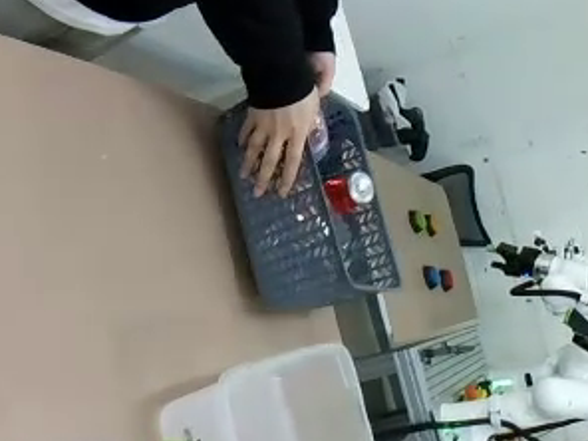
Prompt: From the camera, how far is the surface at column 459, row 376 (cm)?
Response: 228.6 centimetres

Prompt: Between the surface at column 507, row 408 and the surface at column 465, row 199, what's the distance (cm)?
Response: 118.0 centimetres

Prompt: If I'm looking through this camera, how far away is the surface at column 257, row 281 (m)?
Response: 0.940 metres

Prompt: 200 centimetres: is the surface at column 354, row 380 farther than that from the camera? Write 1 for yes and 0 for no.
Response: 0

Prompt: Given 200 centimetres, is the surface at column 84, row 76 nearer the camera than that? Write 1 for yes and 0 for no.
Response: 1

